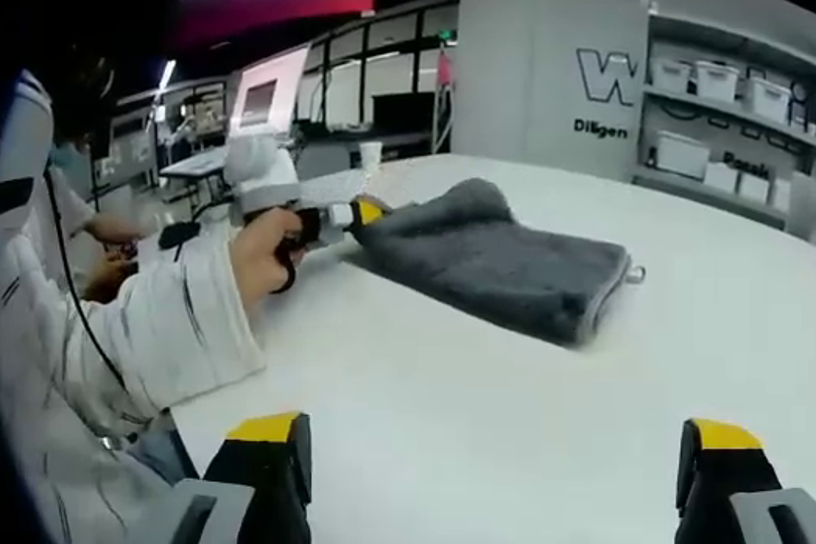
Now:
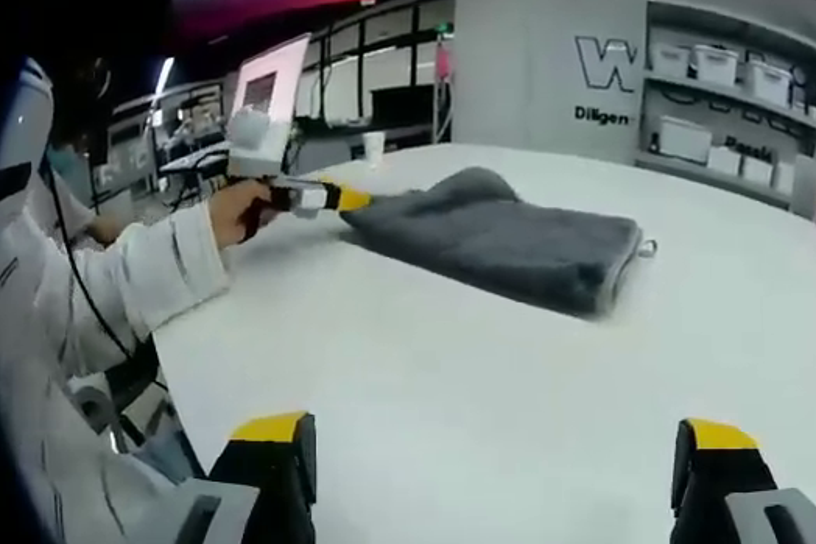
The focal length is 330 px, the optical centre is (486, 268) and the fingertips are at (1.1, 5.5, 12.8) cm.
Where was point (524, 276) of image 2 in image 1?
[512, 304]
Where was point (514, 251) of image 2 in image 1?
[504, 277]
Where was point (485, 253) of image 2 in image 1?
[475, 278]
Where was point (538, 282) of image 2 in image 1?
[524, 310]
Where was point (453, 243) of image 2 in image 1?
[446, 267]
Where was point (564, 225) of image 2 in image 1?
[554, 250]
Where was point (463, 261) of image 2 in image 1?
[454, 286]
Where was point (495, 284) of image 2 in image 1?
[485, 311]
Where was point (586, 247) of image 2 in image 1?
[573, 274]
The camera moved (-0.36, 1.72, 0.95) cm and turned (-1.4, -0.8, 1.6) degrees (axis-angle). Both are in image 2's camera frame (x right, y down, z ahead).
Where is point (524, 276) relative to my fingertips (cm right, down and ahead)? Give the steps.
Match in image 1: (512, 304)
Lens distortion: small
With the camera's turn undone = (512, 304) rotated by (1.4, 0.8, -1.6) degrees = (517, 295)
Shift in y = 295 − 276 = 19 px
Pixels from centre = 295 − 268 = 27 px
Depth = (focal length × move down − pixels from centre × move ahead) / shift = (330 × 1.72 − 27 × 0.95) / 19 = (567.6 − 25.65) / 19 = 541.95 / 19 = 28.5 cm
Right of the camera = (x − centre x) × depth / focal length = (524 − 486) × 28.5 / 330 = 3.3 cm
Down from the camera = (y − centre y) × depth / focal length = (276 − 268) × 28.5 / 330 = 0.7 cm
Offset = (right, down, depth) − fingertips = (3.3, 0.7, 28.5) − (1.1, 5.5, 12.8) = (2.2, -4.8, 15.7) cm
Between the fingers? no
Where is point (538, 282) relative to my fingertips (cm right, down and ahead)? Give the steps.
Match in image 1: (524, 310)
Lens distortion: small
With the camera's turn undone = (524, 310) rotated by (1.4, 0.8, -1.6) degrees = (530, 301)
Shift in y = 301 − 282 = 19 px
Pixels from centre = 301 − 268 = 33 px
Depth = (focal length × move down − pixels from centre × move ahead) / shift = (330 × 1.72 − 33 × 0.95) / 19 = (567.6 − 31.35) / 19 = 536.25 / 19 = 28.2 cm
Right of the camera = (x − centre x) × depth / focal length = (538 − 486) × 28.2 / 330 = 4.4 cm
Down from the camera = (y − centre y) × depth / focal length = (282 − 268) × 28.2 / 330 = 1.2 cm
Offset = (right, down, depth) − fingertips = (4.4, 1.2, 28.2) − (1.1, 5.5, 12.8) = (3.3, -4.3, 15.4) cm
Between the fingers? no
